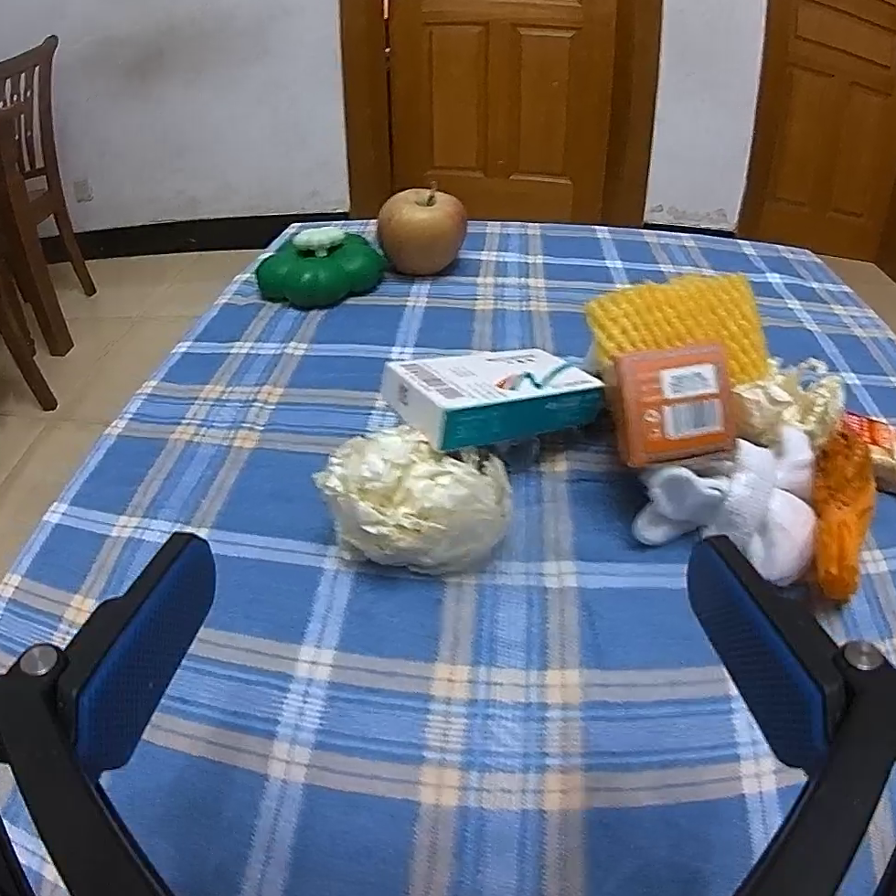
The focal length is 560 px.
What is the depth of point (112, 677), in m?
0.061
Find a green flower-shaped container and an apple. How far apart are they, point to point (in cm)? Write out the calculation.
Green flower-shaped container: at (321, 271), depth: about 38.1 cm
Apple: at (421, 231), depth: about 39.8 cm
Gap across the image: about 7.6 cm
Depth gap = 39.8 - 38.1 = 1.7 cm
Total distance = sqrt(gap across the image^2 + depth gap^2) = sqrt(7.6^2 + 1.7^2) = 7.8 cm
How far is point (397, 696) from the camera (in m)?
0.162
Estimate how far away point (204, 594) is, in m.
0.098
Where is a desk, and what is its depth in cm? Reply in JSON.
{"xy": [463, 687], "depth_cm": 16.6}
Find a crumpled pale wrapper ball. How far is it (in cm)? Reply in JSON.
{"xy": [417, 499], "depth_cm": 18.8}
